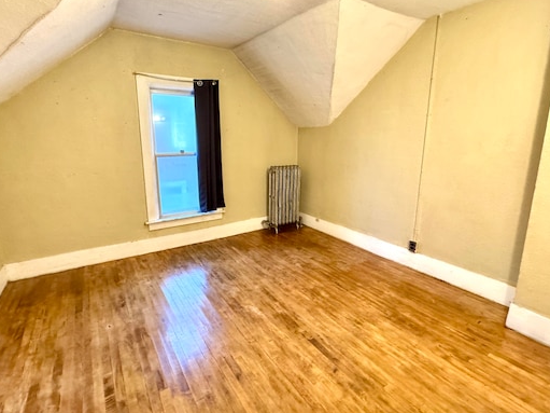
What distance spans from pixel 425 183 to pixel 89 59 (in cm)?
334

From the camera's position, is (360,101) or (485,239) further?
(360,101)

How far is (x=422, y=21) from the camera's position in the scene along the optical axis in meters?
2.57

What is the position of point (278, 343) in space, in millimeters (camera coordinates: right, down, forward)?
(14, 863, 1889)

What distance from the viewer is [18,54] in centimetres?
151

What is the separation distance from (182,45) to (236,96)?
0.80 m

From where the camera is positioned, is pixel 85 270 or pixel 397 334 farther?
pixel 85 270

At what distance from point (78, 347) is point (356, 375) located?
169cm

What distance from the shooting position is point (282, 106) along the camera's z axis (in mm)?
3779

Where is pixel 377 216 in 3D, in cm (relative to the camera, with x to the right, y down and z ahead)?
(110, 10, 323)

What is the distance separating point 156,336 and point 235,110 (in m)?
2.61

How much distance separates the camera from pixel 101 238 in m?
2.92

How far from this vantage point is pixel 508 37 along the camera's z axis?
2.11m

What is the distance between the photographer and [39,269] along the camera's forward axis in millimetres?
2640

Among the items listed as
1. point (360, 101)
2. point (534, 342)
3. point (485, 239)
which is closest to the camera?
point (534, 342)

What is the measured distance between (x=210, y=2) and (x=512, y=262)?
3021mm

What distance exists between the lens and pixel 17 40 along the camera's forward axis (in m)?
1.30

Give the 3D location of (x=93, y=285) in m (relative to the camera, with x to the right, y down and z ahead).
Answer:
(-1.62, 0.69, 2.52)

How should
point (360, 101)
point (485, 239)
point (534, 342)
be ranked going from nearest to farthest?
1. point (534, 342)
2. point (485, 239)
3. point (360, 101)

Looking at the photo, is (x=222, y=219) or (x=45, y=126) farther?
(x=222, y=219)

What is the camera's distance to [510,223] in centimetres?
228

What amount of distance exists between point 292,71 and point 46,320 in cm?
310

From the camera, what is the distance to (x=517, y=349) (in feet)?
6.28
